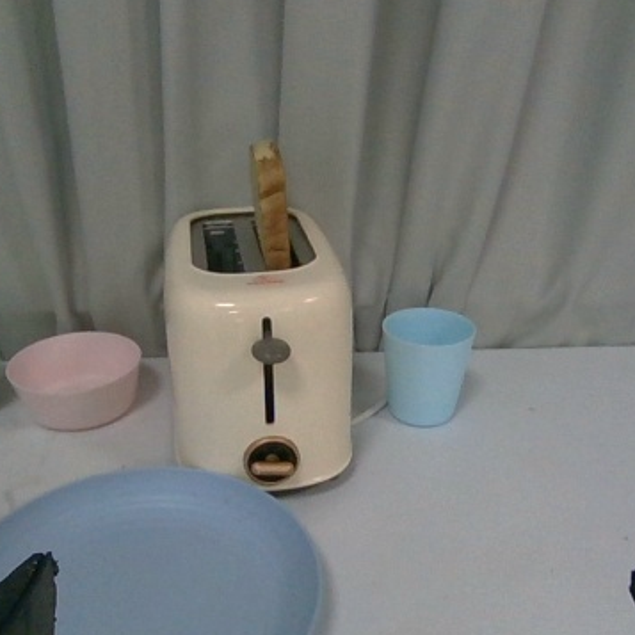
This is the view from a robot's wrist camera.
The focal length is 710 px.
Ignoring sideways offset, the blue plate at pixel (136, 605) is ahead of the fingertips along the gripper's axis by 238 mm.
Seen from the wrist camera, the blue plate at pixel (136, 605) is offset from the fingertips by 85 mm left.
